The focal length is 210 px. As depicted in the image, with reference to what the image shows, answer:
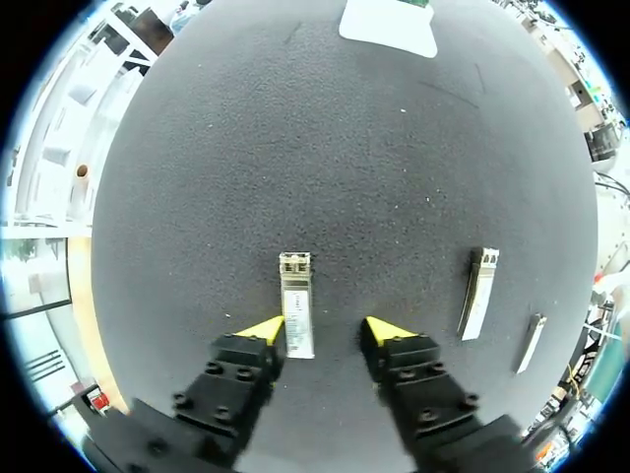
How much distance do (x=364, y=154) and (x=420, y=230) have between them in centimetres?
5.1

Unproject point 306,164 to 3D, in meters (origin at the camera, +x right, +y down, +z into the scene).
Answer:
(-0.009, -0.041, 0.105)

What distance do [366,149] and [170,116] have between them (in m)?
0.152

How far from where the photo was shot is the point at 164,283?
108 mm

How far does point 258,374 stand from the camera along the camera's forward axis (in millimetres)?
64

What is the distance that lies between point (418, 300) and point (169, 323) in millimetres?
164

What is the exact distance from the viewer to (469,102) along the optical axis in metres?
0.100

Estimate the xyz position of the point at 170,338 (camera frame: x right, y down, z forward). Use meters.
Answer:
(-0.112, 0.071, 0.108)

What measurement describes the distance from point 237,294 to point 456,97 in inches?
7.80

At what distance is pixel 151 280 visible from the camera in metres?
0.108

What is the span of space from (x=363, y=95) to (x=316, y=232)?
90 millimetres

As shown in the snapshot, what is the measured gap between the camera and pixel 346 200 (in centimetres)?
10.4

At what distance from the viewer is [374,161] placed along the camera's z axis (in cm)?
10.3

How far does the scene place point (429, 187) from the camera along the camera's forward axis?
103mm

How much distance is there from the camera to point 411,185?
10.3cm

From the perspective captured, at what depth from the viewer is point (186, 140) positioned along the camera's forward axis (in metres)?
0.107

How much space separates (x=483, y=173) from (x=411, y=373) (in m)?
0.125

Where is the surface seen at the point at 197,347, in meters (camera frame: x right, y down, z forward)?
(-0.086, 0.072, 0.107)
